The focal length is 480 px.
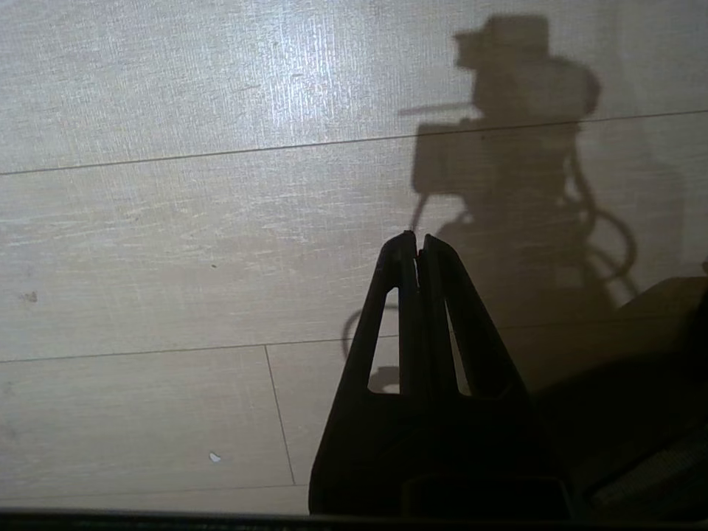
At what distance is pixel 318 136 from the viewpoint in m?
0.41

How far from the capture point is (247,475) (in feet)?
1.87

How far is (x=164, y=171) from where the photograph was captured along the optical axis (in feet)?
1.43

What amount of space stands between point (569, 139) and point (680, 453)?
255mm

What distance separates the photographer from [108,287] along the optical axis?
485 mm

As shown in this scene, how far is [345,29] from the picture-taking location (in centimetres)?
38.2

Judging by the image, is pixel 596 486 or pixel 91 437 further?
pixel 91 437

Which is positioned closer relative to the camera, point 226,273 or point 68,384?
point 226,273

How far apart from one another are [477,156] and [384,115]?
88mm

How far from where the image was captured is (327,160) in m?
0.42

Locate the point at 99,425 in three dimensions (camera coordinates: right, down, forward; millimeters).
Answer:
(-291, 183, 556)

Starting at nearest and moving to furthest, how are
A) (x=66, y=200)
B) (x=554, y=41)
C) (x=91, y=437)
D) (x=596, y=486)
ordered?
1. (x=596, y=486)
2. (x=554, y=41)
3. (x=66, y=200)
4. (x=91, y=437)

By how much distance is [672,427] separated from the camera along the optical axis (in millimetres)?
293

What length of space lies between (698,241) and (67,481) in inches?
29.40

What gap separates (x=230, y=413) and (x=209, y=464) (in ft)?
0.28

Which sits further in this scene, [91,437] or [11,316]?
[91,437]

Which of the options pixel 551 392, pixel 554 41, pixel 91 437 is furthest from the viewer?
pixel 91 437

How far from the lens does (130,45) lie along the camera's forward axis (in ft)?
1.30

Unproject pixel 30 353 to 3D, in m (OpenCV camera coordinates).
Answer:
(-0.345, 0.094, 0.523)

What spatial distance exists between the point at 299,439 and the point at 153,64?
15.87 inches

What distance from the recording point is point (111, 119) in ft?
1.38

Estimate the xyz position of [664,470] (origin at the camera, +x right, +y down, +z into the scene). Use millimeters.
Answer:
(188, 124, 277)

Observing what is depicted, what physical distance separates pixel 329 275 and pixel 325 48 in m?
0.20
